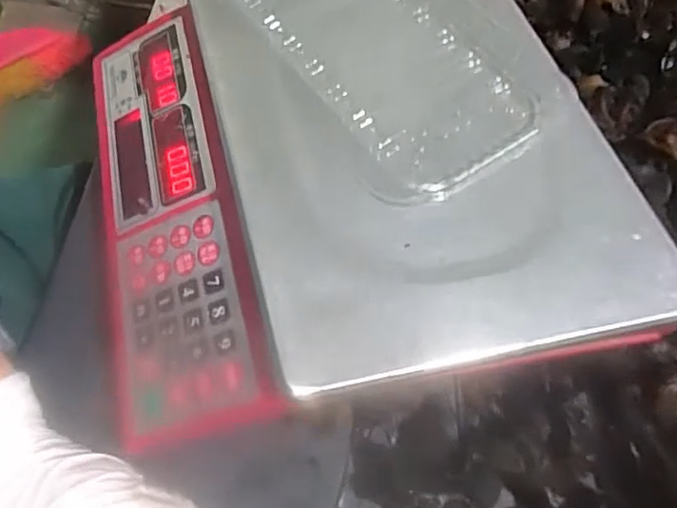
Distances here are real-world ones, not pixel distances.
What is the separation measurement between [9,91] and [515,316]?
132.8 centimetres

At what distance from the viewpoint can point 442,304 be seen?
0.320 meters

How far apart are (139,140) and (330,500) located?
10.12 inches

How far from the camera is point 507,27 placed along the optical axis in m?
0.402

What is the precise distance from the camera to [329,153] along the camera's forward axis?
13.80 inches

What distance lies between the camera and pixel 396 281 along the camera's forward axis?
32.5 centimetres

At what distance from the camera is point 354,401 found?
1.323ft

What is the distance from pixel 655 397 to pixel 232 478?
24.1cm

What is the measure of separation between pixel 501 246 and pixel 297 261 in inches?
4.16

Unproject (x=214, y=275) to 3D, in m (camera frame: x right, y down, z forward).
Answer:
(-0.073, 0.012, 0.348)

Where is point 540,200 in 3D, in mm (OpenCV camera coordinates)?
(105, -31, 346)

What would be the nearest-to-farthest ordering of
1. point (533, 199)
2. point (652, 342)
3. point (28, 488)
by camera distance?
point (28, 488), point (533, 199), point (652, 342)

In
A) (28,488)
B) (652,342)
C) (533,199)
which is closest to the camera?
(28,488)

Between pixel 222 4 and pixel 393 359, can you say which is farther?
pixel 222 4

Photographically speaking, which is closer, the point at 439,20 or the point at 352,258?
the point at 352,258

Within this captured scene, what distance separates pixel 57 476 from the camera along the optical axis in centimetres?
30.6

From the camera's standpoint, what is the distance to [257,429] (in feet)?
1.287

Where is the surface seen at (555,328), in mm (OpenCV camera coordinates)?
(101, 33, 324)

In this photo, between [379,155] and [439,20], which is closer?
[379,155]

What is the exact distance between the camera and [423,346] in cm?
31.0

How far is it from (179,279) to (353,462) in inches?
5.94

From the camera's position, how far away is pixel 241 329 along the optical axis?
33.4 centimetres

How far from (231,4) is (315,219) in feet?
0.556
